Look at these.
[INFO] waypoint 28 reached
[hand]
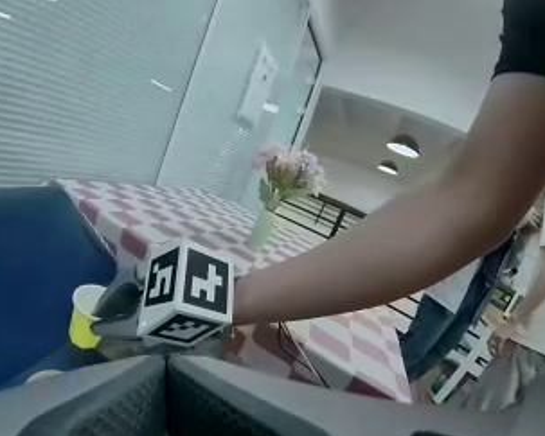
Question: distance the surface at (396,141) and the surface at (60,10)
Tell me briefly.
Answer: 470.9 cm or so.

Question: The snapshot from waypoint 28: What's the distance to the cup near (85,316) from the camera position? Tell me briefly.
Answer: Roughly 28.4 cm from the viewpoint.

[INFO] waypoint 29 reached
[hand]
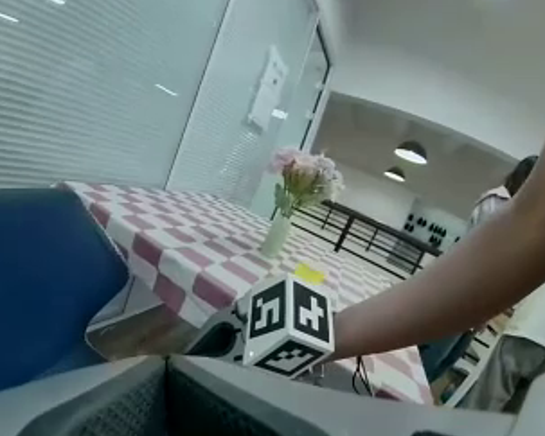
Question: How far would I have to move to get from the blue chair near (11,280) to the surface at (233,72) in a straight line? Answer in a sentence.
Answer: My estimate is 136.0 cm.

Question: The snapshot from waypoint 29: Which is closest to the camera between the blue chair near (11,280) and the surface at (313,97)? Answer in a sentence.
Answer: The blue chair near (11,280) is closest.

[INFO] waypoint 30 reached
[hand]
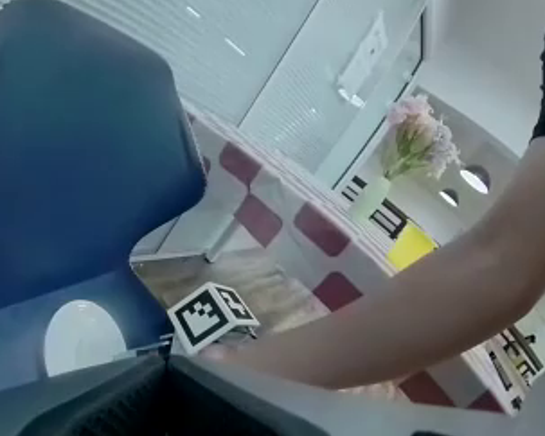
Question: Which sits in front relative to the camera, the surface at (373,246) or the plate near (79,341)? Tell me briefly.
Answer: The plate near (79,341), by the look of it.

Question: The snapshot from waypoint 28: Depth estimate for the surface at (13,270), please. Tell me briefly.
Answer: About 31.1 cm.

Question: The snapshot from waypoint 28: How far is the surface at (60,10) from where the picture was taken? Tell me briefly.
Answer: Looks like 49.0 cm.

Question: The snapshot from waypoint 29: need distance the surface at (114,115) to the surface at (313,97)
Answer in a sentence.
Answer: The distance is about 245.0 cm.

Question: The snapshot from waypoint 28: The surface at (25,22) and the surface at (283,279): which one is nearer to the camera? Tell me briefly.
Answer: The surface at (283,279), by the look of it.

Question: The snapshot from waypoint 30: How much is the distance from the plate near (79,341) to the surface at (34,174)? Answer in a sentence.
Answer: It's about 25.0 cm.

